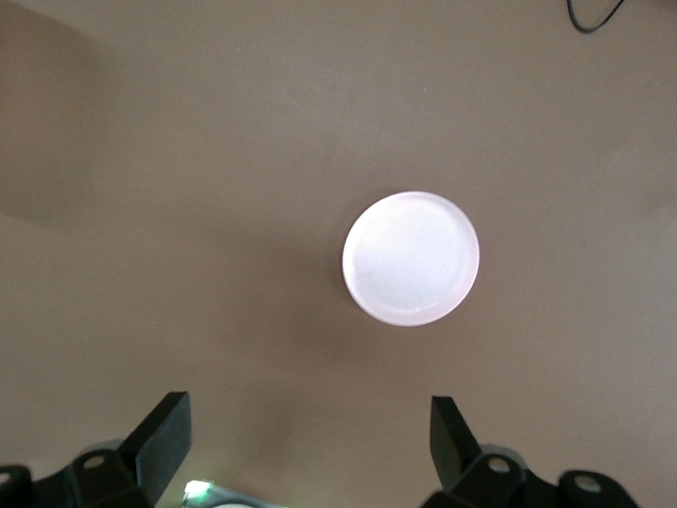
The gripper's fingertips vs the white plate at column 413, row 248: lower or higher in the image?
Lower

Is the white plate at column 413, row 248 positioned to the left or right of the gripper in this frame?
Right

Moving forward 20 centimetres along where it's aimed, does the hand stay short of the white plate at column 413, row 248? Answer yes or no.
Yes

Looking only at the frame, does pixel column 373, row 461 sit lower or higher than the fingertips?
Lower

